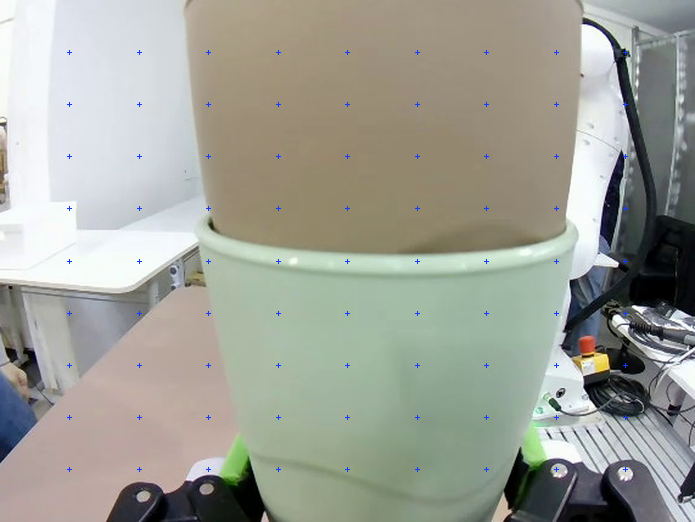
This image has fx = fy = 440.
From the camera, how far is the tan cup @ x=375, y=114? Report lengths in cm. About 6.1 cm from the camera.
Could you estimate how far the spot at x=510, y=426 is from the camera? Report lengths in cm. That's 8.3 cm.
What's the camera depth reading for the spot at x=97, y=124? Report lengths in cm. Approximately 192.2 cm.
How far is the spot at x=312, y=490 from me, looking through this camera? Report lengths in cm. About 8.3 cm.
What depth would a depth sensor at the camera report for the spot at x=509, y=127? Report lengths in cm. I'd estimate 6.3 cm.
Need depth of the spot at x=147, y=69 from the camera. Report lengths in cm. Roughly 236.3 cm.
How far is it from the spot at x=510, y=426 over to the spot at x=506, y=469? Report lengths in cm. About 1.6 cm apart.
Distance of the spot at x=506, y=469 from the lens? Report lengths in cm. Depth: 9.0 cm.
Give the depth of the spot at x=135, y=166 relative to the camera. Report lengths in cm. I'd estimate 240.8 cm.
